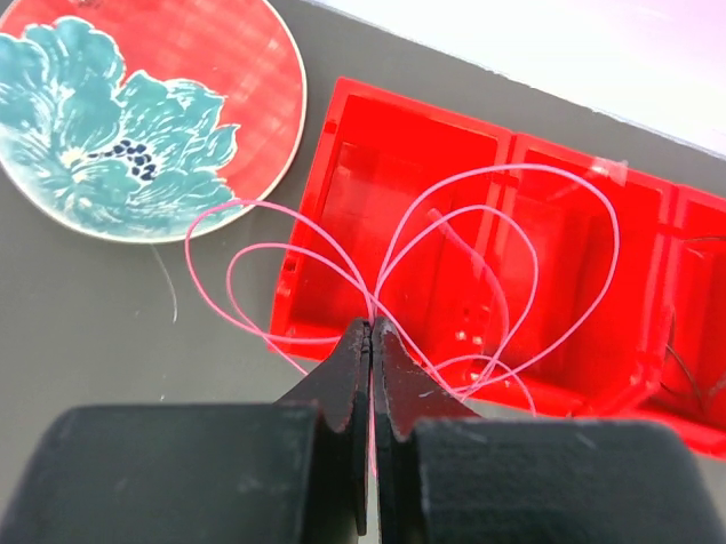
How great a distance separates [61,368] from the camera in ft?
1.042

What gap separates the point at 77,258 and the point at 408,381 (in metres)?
0.322

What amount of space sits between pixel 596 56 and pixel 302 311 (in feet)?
1.068

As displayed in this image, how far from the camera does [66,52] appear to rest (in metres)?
0.323

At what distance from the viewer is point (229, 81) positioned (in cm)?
33.8

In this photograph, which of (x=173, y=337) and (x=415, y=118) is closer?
(x=415, y=118)

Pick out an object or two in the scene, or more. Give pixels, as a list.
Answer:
- looped pink cable (535, 264)
- red bin (341, 145)

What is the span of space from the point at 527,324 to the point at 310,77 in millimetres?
264

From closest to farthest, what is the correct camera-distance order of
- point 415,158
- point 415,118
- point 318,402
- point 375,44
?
point 318,402, point 415,118, point 415,158, point 375,44

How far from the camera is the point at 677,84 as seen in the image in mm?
375

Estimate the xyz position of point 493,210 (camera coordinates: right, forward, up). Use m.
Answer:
(0.082, 0.279, 0.038)

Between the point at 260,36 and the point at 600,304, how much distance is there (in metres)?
0.326

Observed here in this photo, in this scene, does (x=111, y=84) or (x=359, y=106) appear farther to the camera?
(x=111, y=84)

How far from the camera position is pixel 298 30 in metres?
0.362

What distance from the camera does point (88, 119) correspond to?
1.064 ft

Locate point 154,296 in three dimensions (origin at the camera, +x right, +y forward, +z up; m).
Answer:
(-0.153, 0.329, -0.018)

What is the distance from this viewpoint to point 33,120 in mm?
313

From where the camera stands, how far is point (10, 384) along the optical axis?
31.3cm
